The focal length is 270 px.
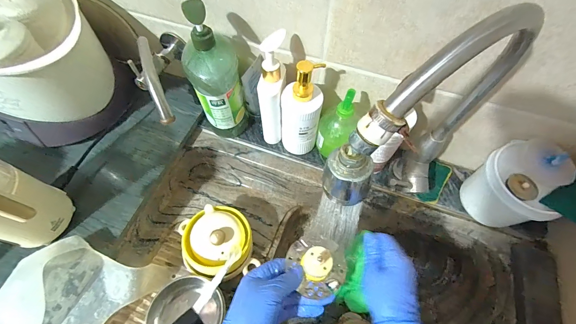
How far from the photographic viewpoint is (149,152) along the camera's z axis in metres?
0.570

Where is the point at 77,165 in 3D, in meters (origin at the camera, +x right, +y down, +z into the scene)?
(-0.414, 0.007, 0.530)

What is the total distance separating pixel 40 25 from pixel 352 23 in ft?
1.669

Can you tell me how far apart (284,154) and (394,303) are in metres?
0.364

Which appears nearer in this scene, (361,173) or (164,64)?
(361,173)

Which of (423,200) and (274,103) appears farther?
(423,200)

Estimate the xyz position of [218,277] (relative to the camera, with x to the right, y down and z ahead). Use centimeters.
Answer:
(-12.1, 20.3, 47.3)

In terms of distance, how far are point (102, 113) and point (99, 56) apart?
0.120m

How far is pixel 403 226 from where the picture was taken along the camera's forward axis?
0.587m

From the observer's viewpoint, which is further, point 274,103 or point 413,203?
point 413,203

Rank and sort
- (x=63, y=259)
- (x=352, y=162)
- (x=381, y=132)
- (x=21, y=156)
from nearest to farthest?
1. (x=381, y=132)
2. (x=352, y=162)
3. (x=63, y=259)
4. (x=21, y=156)

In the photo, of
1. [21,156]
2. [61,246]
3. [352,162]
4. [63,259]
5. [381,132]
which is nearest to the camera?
[381,132]

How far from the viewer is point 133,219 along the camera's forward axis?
531 millimetres

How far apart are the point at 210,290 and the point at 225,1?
0.494 m

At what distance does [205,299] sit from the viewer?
470 mm

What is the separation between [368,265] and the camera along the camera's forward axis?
33.4 centimetres

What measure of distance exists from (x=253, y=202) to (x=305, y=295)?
13.08 inches

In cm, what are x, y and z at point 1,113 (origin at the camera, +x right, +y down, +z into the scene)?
(-51.4, -8.6, 48.1)

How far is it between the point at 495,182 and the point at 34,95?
800mm

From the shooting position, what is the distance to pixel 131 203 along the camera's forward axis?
20.61 inches

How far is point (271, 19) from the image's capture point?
0.455 meters

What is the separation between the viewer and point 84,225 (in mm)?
482

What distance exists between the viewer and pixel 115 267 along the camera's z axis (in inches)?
18.06
